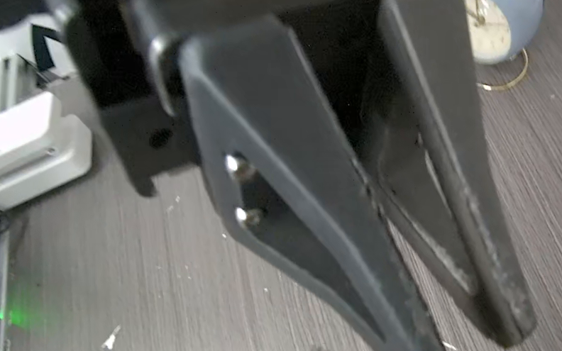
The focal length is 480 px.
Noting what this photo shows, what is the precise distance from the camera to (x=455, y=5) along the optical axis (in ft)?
0.354

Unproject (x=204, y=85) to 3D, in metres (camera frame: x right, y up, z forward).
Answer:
(-0.013, 0.015, 0.096)

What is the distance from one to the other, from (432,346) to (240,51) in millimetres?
65

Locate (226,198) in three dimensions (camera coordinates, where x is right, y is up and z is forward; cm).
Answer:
(-1.2, -0.6, 12.9)

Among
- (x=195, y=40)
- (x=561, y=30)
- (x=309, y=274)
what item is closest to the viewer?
(x=195, y=40)

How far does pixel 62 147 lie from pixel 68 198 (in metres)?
0.052

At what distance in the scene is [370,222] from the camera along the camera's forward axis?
9.2cm

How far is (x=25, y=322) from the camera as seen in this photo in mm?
513

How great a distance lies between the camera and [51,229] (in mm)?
552

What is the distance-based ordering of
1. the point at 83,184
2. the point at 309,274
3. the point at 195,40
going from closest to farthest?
the point at 195,40 → the point at 309,274 → the point at 83,184

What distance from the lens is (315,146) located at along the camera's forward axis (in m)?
0.095

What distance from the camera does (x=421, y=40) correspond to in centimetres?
10.5

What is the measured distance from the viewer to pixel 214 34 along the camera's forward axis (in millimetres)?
98

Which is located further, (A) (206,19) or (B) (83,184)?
(B) (83,184)

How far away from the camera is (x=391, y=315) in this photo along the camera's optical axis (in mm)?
90

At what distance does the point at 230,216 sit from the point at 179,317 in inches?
13.48

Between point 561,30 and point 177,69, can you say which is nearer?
point 177,69

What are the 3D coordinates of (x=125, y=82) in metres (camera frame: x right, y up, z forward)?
(-0.032, 0.019, 0.119)

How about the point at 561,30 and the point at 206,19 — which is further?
the point at 561,30

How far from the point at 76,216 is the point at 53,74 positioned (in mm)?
250

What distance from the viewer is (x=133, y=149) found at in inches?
5.03

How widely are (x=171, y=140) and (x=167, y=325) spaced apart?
0.354m

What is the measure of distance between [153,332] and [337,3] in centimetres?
40.3
